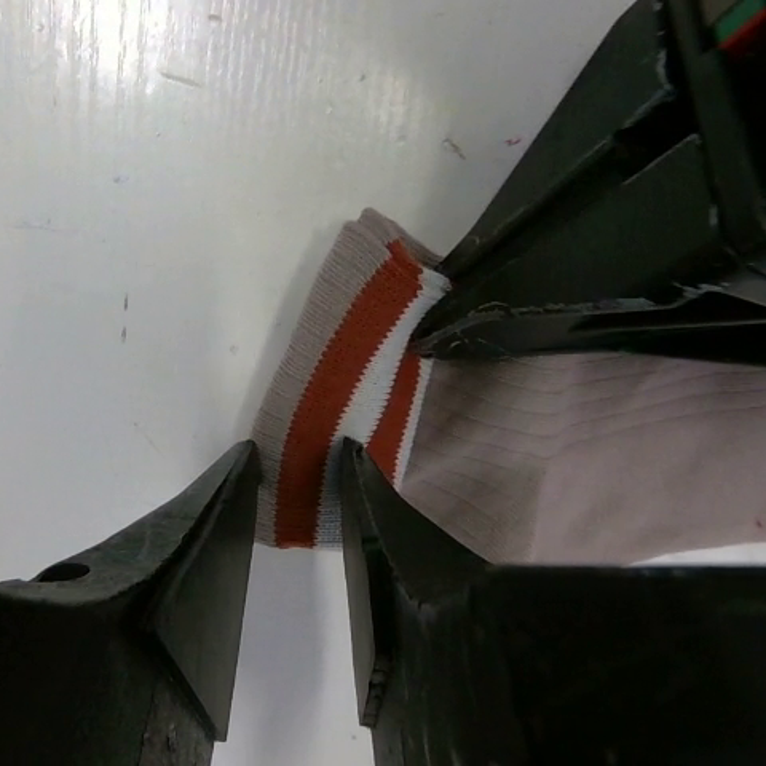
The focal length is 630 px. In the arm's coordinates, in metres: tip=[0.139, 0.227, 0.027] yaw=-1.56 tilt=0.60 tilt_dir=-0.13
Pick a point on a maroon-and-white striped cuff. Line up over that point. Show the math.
Maroon-and-white striped cuff: at (347, 383)
Where the gripper would land: (295, 448)
Gap right in the picture ≈ 0.012 m
Gap up in the picture ≈ 0.016 m
Picture right, in the arm's axes = (cos(yaw), sin(yaw)) = (cos(-1.56), sin(-1.56)) = (0.011, -1.000)
Picture up, in the arm's axes = (-sin(yaw), cos(yaw)) = (1.000, 0.011)
Move = gap right × picture right + gap up × picture up = 0.012 × (0.011, -1.000) + 0.016 × (1.000, 0.011) = (0.016, -0.012) m
New position = tip + move = (0.139, 0.227) + (0.016, -0.012) = (0.155, 0.215) m
Length of the move = √(0.016² + (-0.012)²) = 0.02000 m
Lined up before moving (within 0.02 m)? 0.02000 ≥ 0.02, so no
